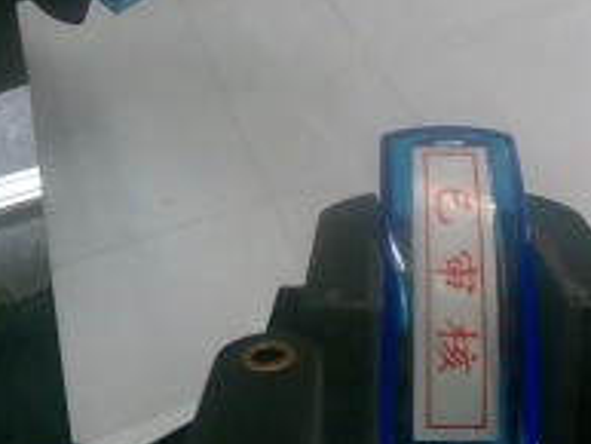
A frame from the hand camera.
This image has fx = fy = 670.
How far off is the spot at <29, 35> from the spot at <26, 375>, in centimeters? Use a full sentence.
The vector from the spot at <26, 375> to the spot at <29, 35> has a length of 22.3 centimeters.
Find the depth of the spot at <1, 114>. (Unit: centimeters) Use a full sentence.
From where the picture was taken, the spot at <1, 114> is about 151.4 centimeters away.
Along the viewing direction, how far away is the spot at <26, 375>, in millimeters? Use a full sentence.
The distance from the camera to the spot at <26, 375> is 372 millimeters.
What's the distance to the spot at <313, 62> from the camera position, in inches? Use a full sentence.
Measured from the camera, the spot at <313, 62> is 16.1 inches away.
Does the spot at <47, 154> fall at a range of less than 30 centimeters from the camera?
no
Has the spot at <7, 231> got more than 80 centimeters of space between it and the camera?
yes
